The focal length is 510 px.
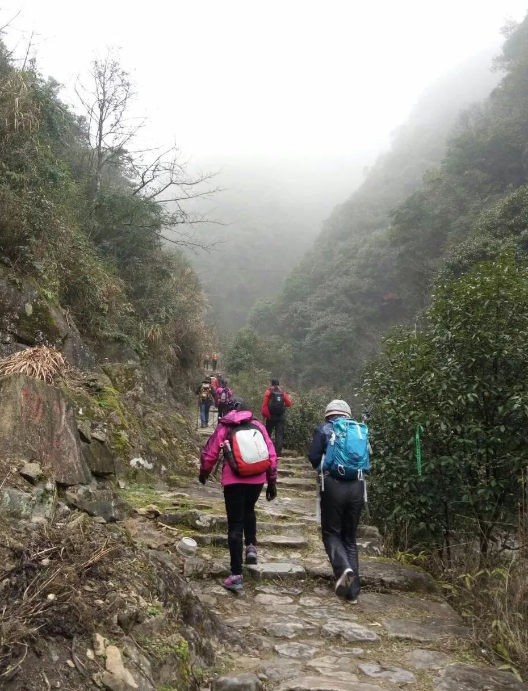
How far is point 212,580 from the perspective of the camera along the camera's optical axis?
4.17m

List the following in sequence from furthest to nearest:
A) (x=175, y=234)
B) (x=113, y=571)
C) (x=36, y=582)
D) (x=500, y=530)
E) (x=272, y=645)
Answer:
(x=175, y=234) > (x=500, y=530) > (x=272, y=645) > (x=113, y=571) > (x=36, y=582)

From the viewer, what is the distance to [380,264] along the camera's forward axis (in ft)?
93.4

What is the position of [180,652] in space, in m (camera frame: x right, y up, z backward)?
(-0.41, -1.51, -2.50)

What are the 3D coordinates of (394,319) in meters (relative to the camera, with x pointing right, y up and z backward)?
(7.11, 1.39, -27.52)

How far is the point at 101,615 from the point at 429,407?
3967mm

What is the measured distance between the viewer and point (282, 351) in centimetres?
2853

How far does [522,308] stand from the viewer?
5.07 meters

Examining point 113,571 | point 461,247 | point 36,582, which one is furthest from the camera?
point 461,247

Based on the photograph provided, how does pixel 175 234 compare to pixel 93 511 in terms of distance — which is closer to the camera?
pixel 93 511

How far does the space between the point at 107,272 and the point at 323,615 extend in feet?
27.5

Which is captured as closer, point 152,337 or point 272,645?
point 272,645

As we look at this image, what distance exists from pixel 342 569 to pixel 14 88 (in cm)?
866

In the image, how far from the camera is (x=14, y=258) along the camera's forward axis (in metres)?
6.93

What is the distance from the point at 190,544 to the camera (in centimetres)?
440

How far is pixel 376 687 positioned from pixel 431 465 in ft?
8.86

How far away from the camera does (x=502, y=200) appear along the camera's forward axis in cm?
1818

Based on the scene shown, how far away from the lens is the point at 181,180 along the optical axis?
13.1m

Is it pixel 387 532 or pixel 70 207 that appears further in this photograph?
pixel 70 207

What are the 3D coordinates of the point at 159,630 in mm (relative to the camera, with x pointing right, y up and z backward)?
(-516, -1413, -2508)

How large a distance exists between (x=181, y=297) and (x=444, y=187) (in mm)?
15960

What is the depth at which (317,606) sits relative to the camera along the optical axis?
13.1 ft

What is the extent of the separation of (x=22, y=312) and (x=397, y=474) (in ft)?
16.3
